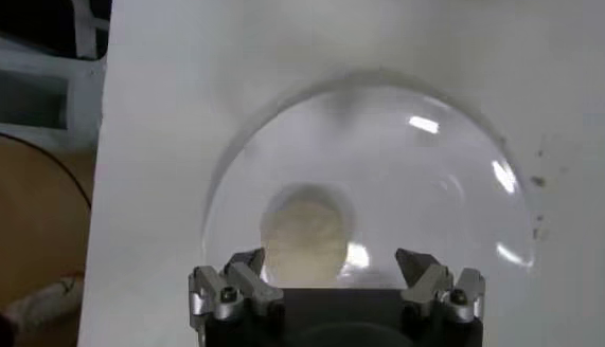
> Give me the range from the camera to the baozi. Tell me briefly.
331 mm, roughly.
